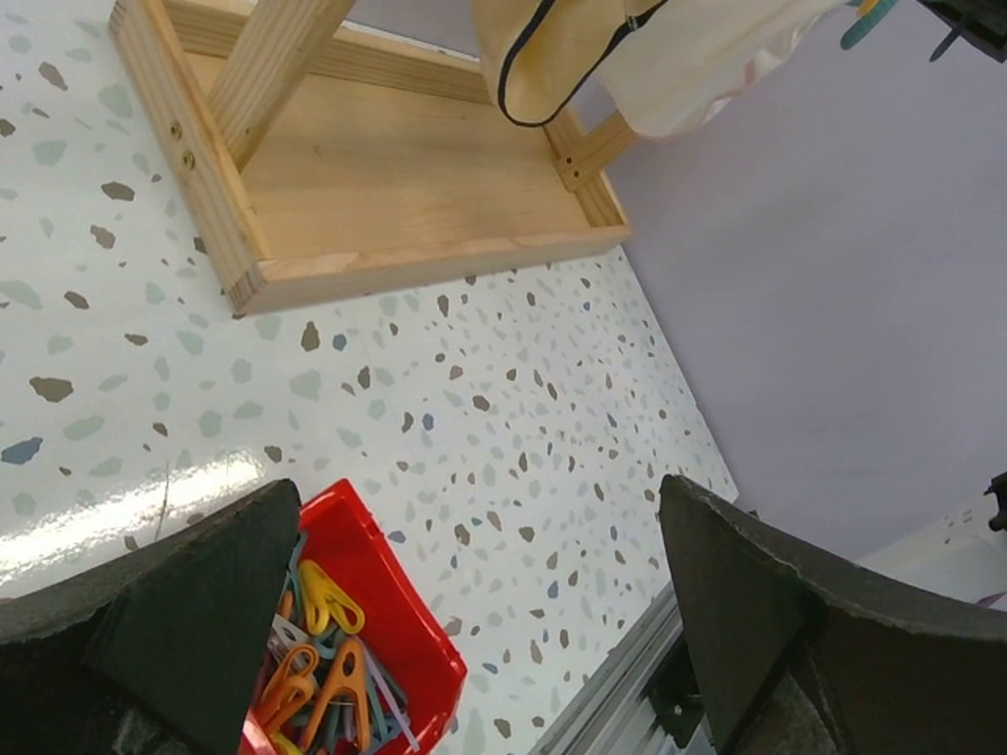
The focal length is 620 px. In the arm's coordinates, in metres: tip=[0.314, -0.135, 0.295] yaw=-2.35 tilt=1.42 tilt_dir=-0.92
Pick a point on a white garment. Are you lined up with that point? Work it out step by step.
White garment: at (700, 51)
Spot straight below the gripper: (139, 623)
Gap right in the image ≈ 0.195 m
Gap up in the image ≈ 0.383 m
Image right, in the arm's axes = (cos(yaw), sin(yaw)) = (cos(-2.35), sin(-2.35)) = (-0.703, -0.711)
Image up, in the arm's axes = (-sin(yaw), cos(yaw)) = (0.711, -0.703)
Move = gap right × image right + gap up × image up = 0.195 × (-0.703, -0.711) + 0.383 × (0.711, -0.703) = (0.135, -0.408) m
Target = tip + move = (0.314, -0.135) + (0.135, -0.408) = (0.449, -0.543) m
Distance to move = √(0.135² + (-0.408)²) = 0.430 m
Lined up (within 0.02 m)? 0.430 ≥ 0.02, so no
